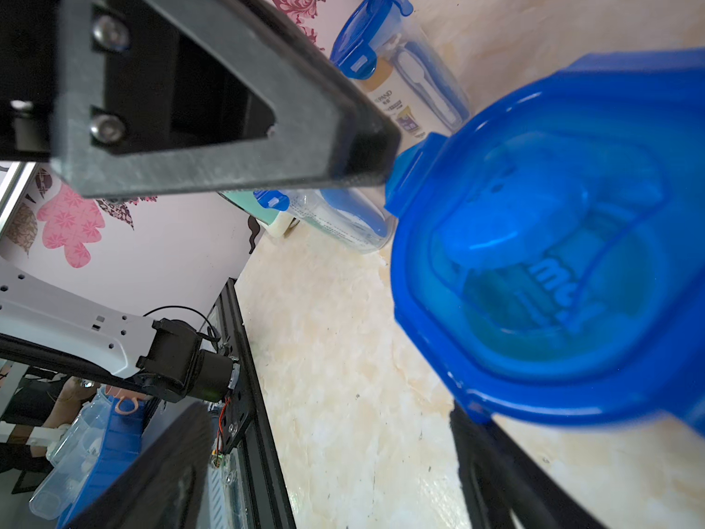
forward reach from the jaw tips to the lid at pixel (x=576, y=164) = 0.5 cm
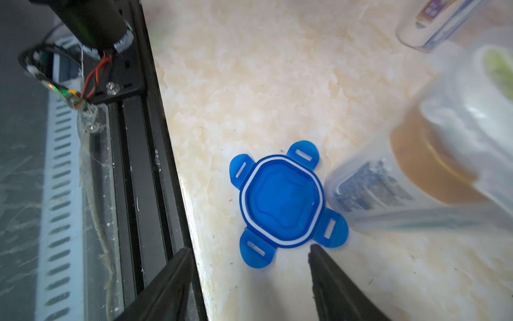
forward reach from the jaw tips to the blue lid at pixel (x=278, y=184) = 9.8 cm
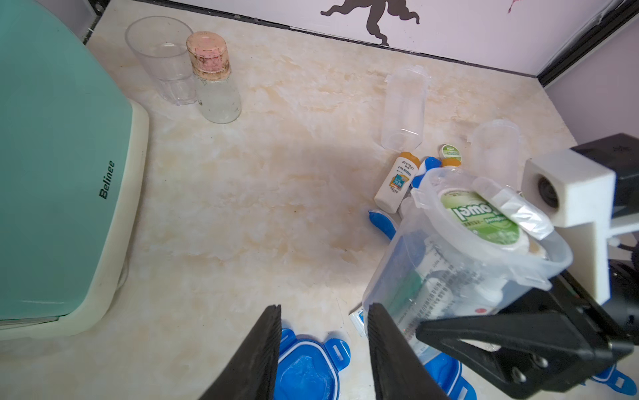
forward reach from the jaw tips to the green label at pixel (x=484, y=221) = 3.4 cm
